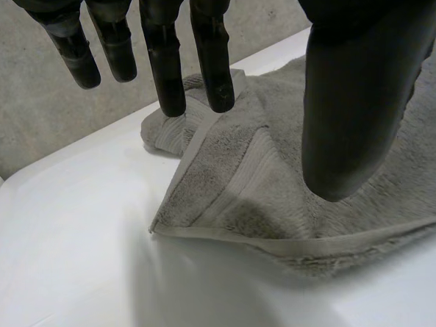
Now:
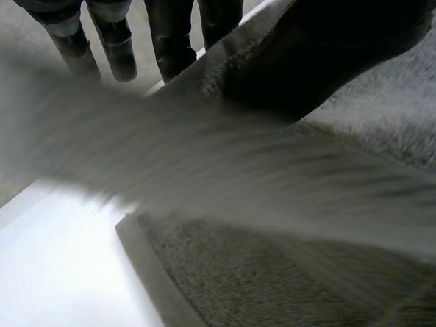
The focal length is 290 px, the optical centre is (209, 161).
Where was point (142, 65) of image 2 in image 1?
[189, 63]
